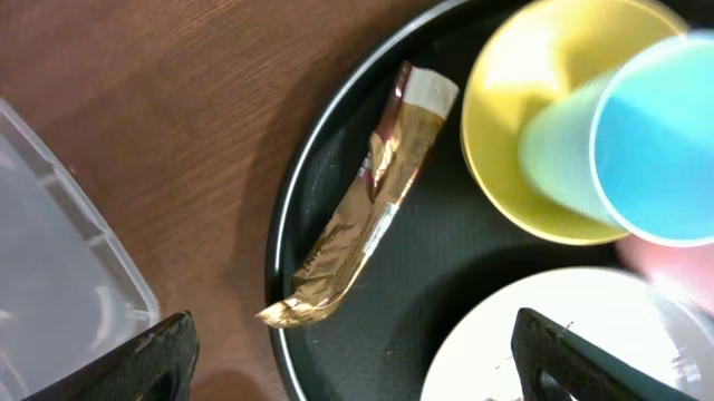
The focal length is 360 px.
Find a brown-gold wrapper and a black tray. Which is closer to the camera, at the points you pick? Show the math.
Brown-gold wrapper: pixel (425, 93), depth ≈ 19.9 cm
Black tray: pixel (452, 252), depth ≈ 22.6 cm
Compare the depths: 19.9 < 22.6
Closer: brown-gold wrapper
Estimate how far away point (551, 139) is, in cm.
16.5
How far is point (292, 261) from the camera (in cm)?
21.7
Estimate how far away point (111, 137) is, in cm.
22.7
